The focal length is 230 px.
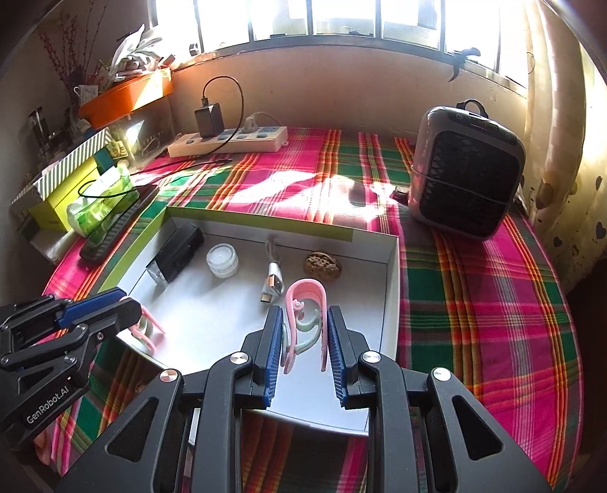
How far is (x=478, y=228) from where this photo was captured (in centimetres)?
19.3

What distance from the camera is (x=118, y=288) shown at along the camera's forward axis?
13.0 cm

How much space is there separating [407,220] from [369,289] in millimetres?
109

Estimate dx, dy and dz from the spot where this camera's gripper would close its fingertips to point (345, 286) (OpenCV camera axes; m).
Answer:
(0.035, -0.010, 0.060)

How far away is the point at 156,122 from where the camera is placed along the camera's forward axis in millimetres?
445

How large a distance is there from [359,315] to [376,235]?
6.5cm

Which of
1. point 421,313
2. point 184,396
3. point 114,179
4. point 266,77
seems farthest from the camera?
point 266,77

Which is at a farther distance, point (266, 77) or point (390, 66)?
point (266, 77)

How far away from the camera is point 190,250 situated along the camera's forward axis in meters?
0.213

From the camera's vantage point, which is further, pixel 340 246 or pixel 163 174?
pixel 163 174

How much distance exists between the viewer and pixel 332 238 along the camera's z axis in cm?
19.8

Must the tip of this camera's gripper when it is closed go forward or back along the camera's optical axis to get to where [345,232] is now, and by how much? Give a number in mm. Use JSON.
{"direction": "forward", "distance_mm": 59}

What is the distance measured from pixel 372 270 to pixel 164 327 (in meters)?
0.188

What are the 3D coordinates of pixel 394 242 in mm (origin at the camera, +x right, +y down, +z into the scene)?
(75, -10, 180)

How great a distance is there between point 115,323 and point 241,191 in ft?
0.755

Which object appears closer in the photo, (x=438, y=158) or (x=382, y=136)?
(x=438, y=158)

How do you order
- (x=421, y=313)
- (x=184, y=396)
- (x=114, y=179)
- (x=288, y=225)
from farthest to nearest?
(x=114, y=179), (x=288, y=225), (x=421, y=313), (x=184, y=396)

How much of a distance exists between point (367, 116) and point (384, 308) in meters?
0.431

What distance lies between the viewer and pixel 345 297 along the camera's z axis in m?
0.182

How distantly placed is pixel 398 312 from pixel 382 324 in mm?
35

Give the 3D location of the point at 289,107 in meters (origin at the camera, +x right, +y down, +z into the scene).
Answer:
(-0.028, -0.333, 0.455)

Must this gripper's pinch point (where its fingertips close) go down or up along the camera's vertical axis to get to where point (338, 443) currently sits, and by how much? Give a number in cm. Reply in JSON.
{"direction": "down", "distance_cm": 8.5}

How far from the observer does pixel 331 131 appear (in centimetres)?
43.9

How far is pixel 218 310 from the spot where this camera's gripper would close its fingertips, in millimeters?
87

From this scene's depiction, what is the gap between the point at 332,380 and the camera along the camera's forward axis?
0.462ft

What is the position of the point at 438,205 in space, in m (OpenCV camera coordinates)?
(0.138, -0.049, 0.203)

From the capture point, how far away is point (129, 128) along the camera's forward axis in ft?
1.220
